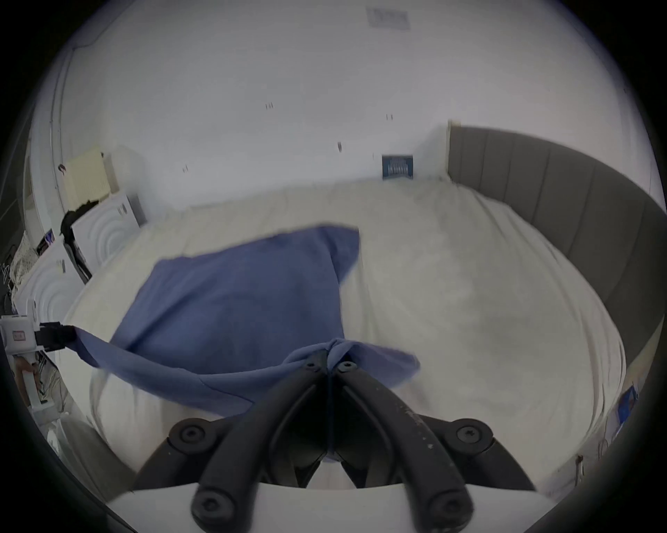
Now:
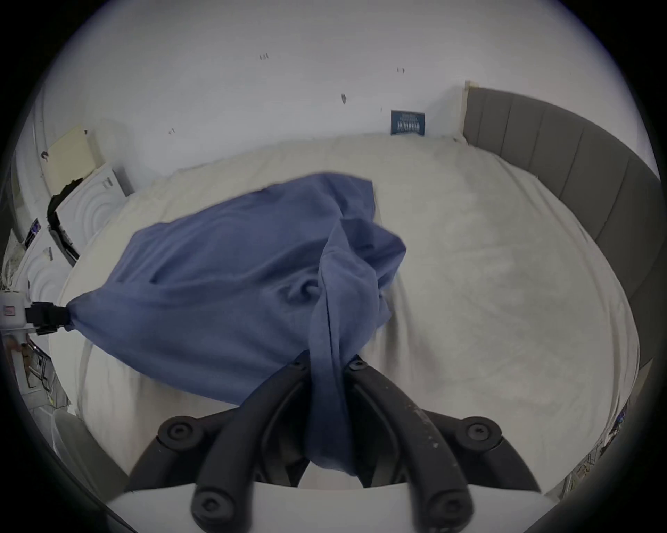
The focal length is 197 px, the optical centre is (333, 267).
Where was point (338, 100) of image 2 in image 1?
[334, 149]
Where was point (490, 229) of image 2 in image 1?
[454, 263]
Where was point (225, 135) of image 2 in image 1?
[234, 178]
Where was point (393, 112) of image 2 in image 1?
[384, 157]
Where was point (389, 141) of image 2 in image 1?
[379, 187]
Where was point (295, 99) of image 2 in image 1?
[296, 147]
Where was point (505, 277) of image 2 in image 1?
[463, 301]
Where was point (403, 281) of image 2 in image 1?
[377, 307]
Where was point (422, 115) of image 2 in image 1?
[410, 157]
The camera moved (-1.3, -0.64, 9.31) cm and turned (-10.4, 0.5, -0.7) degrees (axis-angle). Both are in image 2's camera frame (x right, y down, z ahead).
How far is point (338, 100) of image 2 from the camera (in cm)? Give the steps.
In image 1: (334, 149)
Lens distortion: too large to triangulate
Estimated depth ≈ 70.0 cm
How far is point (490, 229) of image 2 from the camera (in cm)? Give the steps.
In image 1: (454, 263)
Lens distortion: too large to triangulate
Estimated depth ≈ 24.7 cm
